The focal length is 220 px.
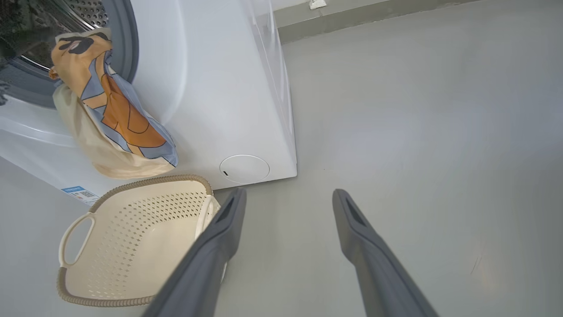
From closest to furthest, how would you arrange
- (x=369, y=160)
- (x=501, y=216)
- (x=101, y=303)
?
(x=101, y=303), (x=501, y=216), (x=369, y=160)

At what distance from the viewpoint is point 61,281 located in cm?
34.4

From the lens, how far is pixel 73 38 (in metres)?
0.315

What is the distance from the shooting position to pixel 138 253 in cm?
48.5

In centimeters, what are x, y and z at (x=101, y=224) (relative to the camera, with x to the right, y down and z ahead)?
(-36.9, 13.5, 43.6)

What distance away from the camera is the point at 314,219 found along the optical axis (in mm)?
436

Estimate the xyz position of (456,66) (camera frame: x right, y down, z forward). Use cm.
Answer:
(51.4, -27.0, 62.0)

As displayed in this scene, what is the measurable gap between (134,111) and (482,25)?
42.66 inches

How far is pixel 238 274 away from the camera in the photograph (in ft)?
1.326

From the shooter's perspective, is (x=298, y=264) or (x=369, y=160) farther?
(x=369, y=160)

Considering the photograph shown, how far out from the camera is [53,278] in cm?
50.4

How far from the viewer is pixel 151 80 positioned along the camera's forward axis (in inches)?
12.46

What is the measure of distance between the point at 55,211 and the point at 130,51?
0.711 m

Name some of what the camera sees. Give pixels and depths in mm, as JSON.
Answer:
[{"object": "basket", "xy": [149, 181], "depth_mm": 430}, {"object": "clothes", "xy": [109, 114], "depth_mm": 320}, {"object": "washing machine", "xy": [212, 88], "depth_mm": 311}]

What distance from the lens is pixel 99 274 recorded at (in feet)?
1.331

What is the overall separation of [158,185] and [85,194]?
25.4cm

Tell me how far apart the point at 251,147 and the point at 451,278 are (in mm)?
386

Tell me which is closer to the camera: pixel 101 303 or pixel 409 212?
pixel 101 303
